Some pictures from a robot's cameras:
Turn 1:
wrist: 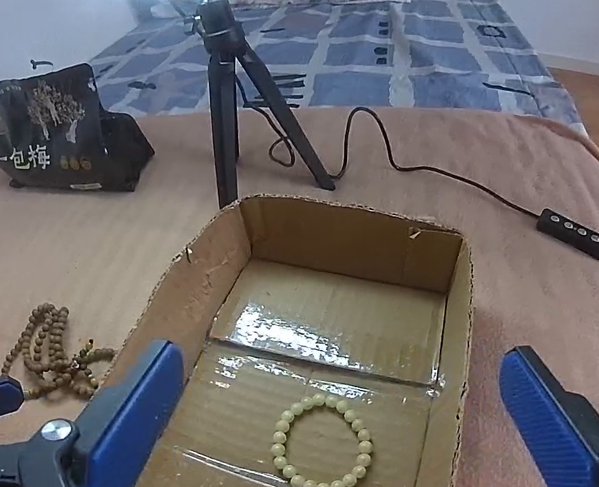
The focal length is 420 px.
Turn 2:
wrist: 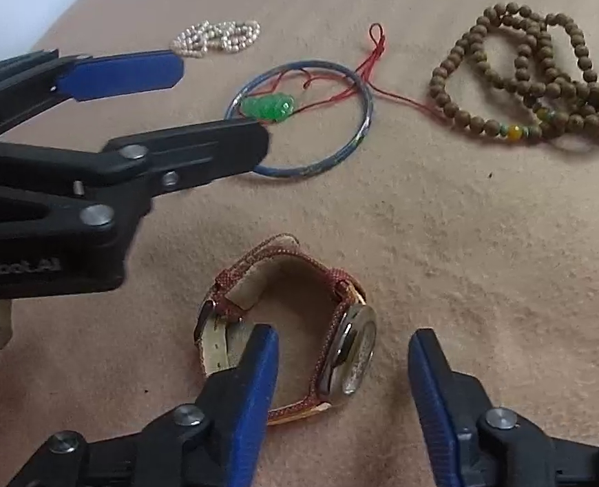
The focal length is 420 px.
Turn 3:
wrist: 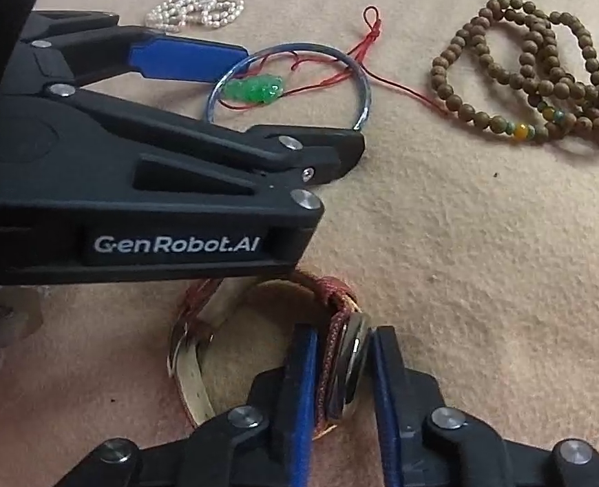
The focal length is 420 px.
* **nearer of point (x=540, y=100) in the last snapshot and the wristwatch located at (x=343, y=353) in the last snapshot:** The wristwatch located at (x=343, y=353) in the last snapshot
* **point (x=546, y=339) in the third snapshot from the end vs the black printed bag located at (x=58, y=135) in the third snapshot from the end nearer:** Point (x=546, y=339) in the third snapshot from the end
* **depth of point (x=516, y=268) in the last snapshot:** 123 mm
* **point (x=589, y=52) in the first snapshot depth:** 1230 mm
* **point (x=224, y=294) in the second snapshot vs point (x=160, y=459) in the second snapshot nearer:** Point (x=160, y=459) in the second snapshot
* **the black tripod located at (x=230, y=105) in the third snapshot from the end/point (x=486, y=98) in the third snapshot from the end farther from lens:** Point (x=486, y=98) in the third snapshot from the end
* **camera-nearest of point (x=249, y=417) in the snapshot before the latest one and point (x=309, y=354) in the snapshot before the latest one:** Point (x=249, y=417) in the snapshot before the latest one
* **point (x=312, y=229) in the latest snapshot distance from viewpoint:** 93 mm
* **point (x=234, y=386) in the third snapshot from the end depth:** 261 mm
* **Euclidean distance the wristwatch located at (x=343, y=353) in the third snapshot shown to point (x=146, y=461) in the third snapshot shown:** 59 mm
